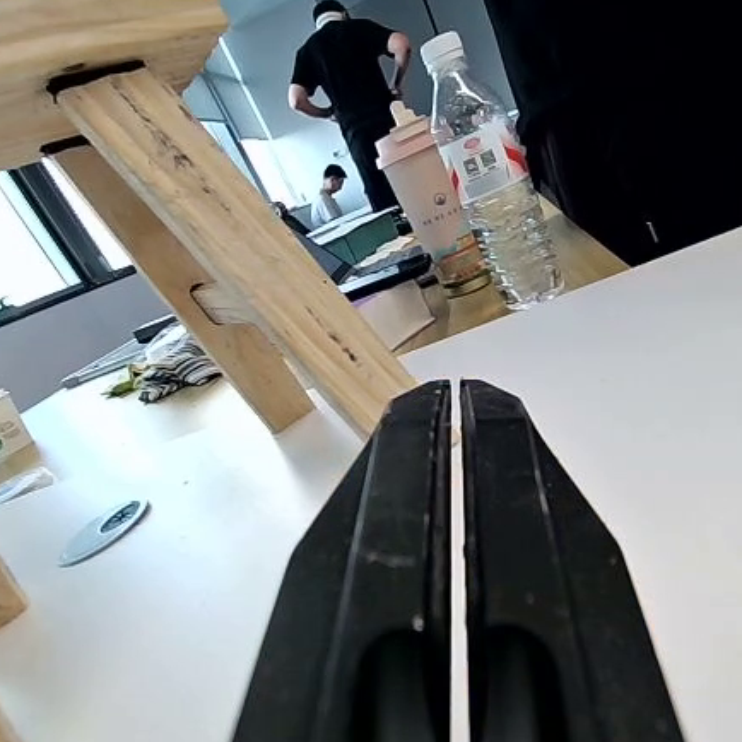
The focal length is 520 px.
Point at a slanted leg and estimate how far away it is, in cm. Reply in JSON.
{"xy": [240, 259], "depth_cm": 21.9}
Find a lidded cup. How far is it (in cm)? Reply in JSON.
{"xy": [418, 180], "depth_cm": 55.1}
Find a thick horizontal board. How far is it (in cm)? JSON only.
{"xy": [43, 45], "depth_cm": 18.3}
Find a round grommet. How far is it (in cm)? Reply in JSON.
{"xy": [105, 534], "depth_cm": 33.7}
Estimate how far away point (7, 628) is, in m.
0.275
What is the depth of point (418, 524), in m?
0.062
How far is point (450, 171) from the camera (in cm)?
43.9
